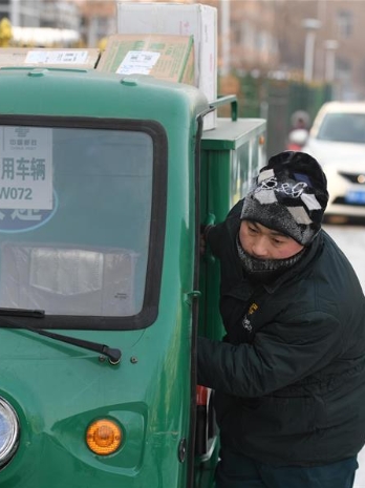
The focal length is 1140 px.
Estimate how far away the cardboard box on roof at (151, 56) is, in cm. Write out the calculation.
Edge pixels: (101, 54), (194, 68)
Real size ≈ 37.4 cm
Size in the image = sqrt((194 - 101)^2 + (68 - 54)^2) = 94 px
Distance from the camera = focal length * real size / size in the image = 1140 * 37.4 / 94 = 453.6 cm
